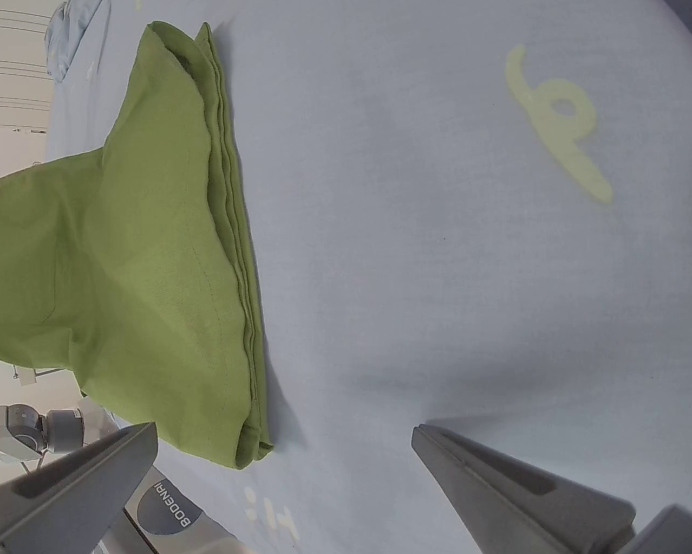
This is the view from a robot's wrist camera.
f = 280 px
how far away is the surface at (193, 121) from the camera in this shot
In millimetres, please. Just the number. 127
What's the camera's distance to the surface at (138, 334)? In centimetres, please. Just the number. 15.9
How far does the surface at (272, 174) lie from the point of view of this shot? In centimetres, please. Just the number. 11.8
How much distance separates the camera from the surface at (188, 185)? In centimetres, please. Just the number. 12.8
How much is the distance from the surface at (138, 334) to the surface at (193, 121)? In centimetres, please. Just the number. 14.6
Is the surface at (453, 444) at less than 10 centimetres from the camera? yes
